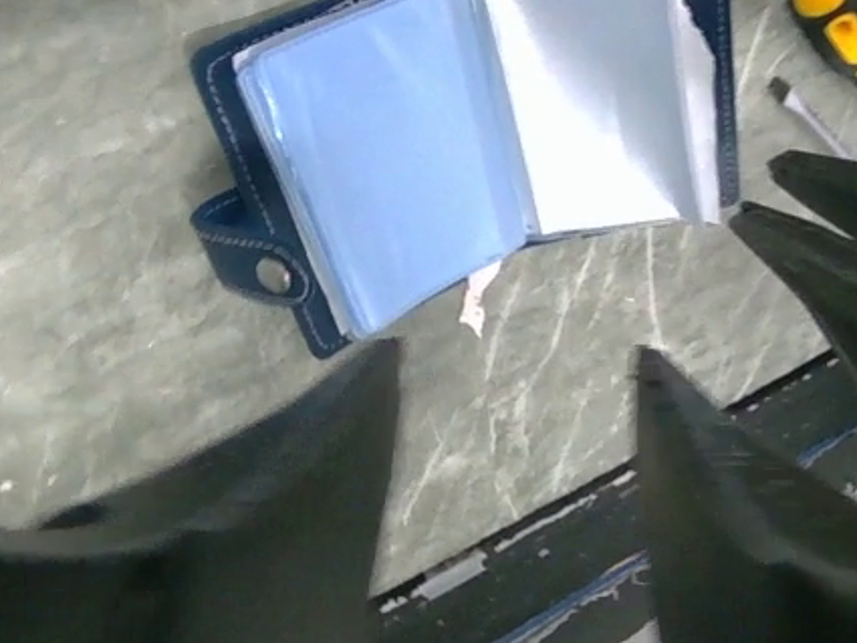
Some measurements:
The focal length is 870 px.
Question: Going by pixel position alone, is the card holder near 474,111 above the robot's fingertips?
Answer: Yes

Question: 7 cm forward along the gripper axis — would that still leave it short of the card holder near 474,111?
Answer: Yes

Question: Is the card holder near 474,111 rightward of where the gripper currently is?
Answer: No

